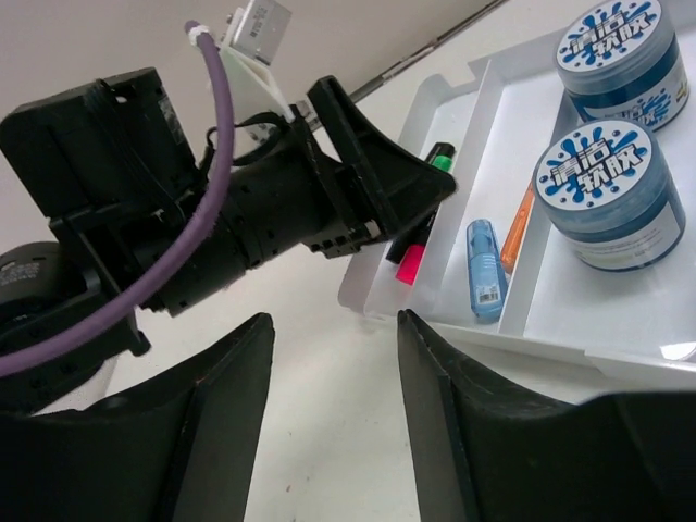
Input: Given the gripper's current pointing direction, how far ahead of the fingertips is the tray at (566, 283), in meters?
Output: I'd say 0.093 meters.
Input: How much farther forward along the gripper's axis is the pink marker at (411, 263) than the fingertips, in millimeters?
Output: Roughly 157 millimeters.
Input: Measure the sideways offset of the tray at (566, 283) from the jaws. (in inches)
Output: From here, 5.9 inches right.
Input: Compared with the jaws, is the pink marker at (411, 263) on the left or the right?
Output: right
